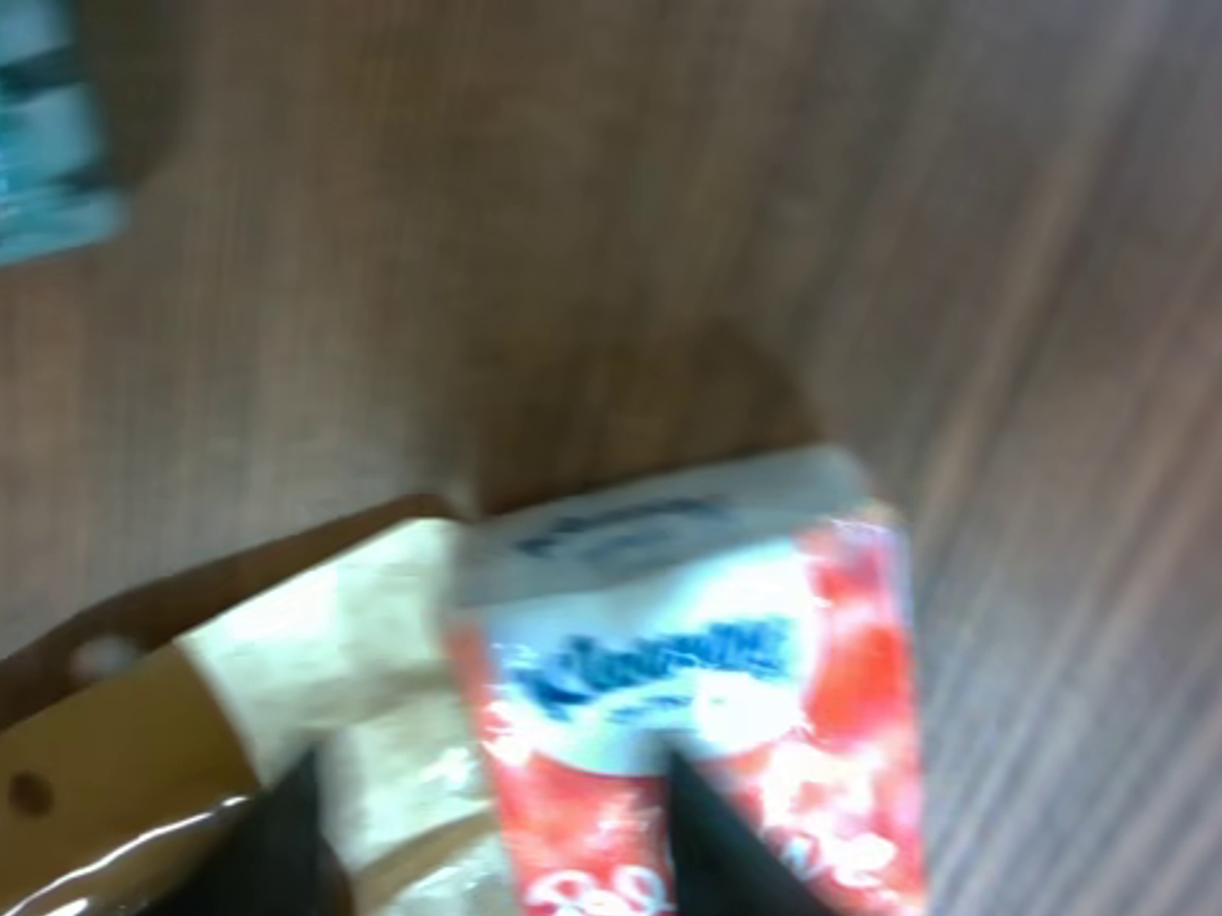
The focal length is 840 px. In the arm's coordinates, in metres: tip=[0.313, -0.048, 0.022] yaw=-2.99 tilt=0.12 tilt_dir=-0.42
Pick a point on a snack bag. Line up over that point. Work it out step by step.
Snack bag: at (683, 600)
Spot straight below the gripper: (493, 757)
Offset right in the image ≈ 0.020 m
Offset up in the image ≈ 0.020 m
Image right, in the arm's axes = (cos(yaw), sin(yaw)) = (cos(-2.99), sin(-2.99)) = (-0.989, -0.151)
Image up, in the arm's axes = (-sin(yaw), cos(yaw)) = (0.151, -0.989)
Move = offset right × image right + offset up × image up = 0.020 × (-0.989, -0.151) + 0.020 × (0.151, -0.989) = (-0.017, -0.023) m
Target = tip + move = (0.313, -0.048) + (-0.017, -0.023) = (0.296, -0.071) m
Distance to move = √((-0.017)² + (-0.023)²) = 0.029 m
Lined up to begin with (within 0.02 m)? 0.029 ≥ 0.02, so no
